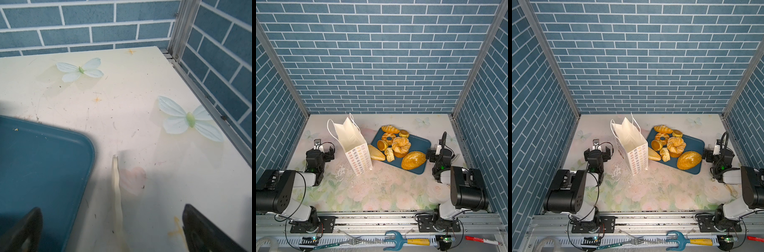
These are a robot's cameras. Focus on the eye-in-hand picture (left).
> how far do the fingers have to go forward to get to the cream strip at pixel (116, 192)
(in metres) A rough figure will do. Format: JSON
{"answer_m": 0.05}
